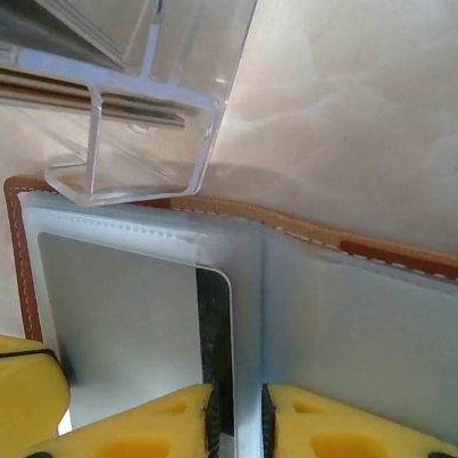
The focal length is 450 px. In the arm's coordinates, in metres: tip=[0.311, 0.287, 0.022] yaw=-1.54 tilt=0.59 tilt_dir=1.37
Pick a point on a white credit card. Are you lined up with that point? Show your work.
White credit card: at (119, 311)
Where the gripper would land: (241, 405)
Offset right in the picture ~ -0.034 m
Offset up in the picture ~ 0.013 m
Picture right, in the arm's axes = (cos(yaw), sin(yaw)) = (cos(-1.54), sin(-1.54)) = (0.031, -1.000)
Picture up, in the arm's axes = (-sin(yaw), cos(yaw)) = (1.000, 0.031)
Move = offset right * picture right + offset up * picture up = -0.034 * (0.031, -1.000) + 0.013 * (1.000, 0.031) = (0.012, 0.034) m
Target = tip + move = (0.311, 0.287) + (0.012, 0.034) = (0.323, 0.321) m
Length of the move = sqrt(0.012**2 + 0.034**2) = 0.036 m
Lined up (within 0.02 m)? 0.036 >= 0.02, so no
